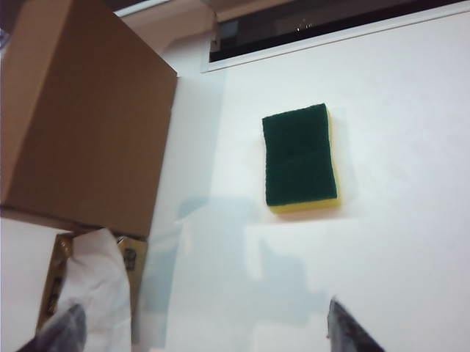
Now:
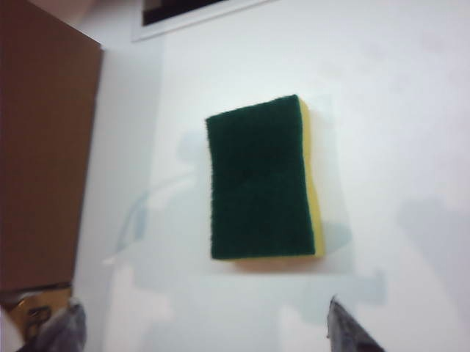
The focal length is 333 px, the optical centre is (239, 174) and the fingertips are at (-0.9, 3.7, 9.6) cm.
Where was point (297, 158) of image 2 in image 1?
[325, 142]
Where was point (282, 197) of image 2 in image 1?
[315, 165]
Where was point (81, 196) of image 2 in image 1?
[158, 176]
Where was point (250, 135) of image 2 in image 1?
[293, 128]
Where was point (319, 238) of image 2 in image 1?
[339, 191]
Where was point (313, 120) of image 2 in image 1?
[334, 122]
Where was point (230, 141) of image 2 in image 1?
[279, 132]
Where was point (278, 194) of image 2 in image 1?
[312, 164]
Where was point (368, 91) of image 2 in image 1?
[369, 104]
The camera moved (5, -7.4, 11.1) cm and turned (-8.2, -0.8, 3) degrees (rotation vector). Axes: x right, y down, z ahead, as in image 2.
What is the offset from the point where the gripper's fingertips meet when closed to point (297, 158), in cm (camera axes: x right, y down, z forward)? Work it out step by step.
Match in image 1: (325, 142)
Lens distortion: small
Without the rotation = (325, 142) rotated by (8.2, 0.8, -3) degrees = (329, 88)
Parallax in y = 88 - 158 = -70 px
Pixels from centre = 88 - 174 = -86 px
Depth = (focal length · move down - pixels from centre · move ahead) / parallax = (333 · (-7.4) - (-86) · 11.1) / (-70) = (-2464.2 - (-954.6)) / (-70) = -1509.6 / (-70) = 21.6 cm
Right of the camera = (x - centre x) · depth / focal length = (297 - 239) · 21.6 / 333 = 3.8 cm
Down from the camera = (y - centre y) · depth / focal length = (158 - 174) · 21.6 / 333 = -1.0 cm
From the fingertips = (right, down, depth) - fingertips = (3.8, -1.0, 21.6) - (-0.9, 3.7, 9.6) = (4.7, -4.7, 12.0) cm
Between the fingers? no
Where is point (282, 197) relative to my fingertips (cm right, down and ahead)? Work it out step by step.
Match in image 1: (315, 165)
Lens distortion: small
Without the rotation = (315, 165) rotated by (8.2, 0.8, -3) degrees = (319, 113)
Parallax in y = 113 - 197 = -84 px
Pixels from centre = 113 - 174 = -61 px
Depth = (focal length · move down - pixels from centre · move ahead) / parallax = (333 · (-7.4) - (-61) · 11.1) / (-84) = (-2464.2 - (-677.1)) / (-84) = -1787.1 / (-84) = 21.3 cm
Right of the camera = (x - centre x) · depth / focal length = (282 - 239) · 21.3 / 333 = 2.8 cm
Down from the camera = (y - centre y) · depth / focal length = (197 - 174) · 21.3 / 333 = 1.5 cm
From the fingertips = (right, down, depth) - fingertips = (2.8, 1.5, 21.3) - (-0.9, 3.7, 9.6) = (3.7, -2.2, 11.7) cm
Between the fingers? no
